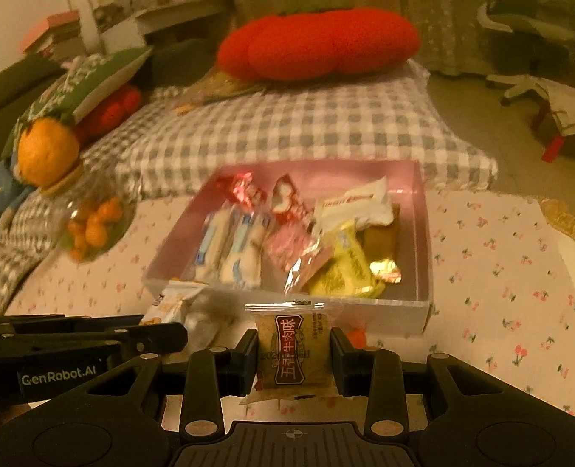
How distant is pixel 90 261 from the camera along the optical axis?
41.3 cm

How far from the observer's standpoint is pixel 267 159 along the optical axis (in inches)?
16.29

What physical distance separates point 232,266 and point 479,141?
1157 mm

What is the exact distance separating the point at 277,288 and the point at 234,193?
0.140 m

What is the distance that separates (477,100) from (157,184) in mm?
1606

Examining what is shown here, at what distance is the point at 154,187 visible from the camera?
0.474 meters

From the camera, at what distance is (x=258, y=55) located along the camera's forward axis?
449mm

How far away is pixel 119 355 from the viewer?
0.376ft

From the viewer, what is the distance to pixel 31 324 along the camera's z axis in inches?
5.74

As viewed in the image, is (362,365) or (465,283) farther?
(465,283)

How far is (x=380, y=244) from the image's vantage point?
0.961 ft

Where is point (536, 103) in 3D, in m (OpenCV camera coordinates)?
(1.361, -0.762, 1.243)

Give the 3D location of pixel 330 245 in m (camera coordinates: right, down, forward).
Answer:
(0.033, 0.009, 0.238)

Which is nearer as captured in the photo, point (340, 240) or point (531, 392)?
point (531, 392)

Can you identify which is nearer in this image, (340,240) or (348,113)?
(340,240)

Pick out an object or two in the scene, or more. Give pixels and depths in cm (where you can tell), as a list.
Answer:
- box [420,306]: 20.1 cm
- orange packet [356,336]
- tan beef snack packet [292,351]: 12.7 cm

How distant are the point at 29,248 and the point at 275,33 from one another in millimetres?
574

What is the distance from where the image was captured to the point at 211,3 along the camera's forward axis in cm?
149.4
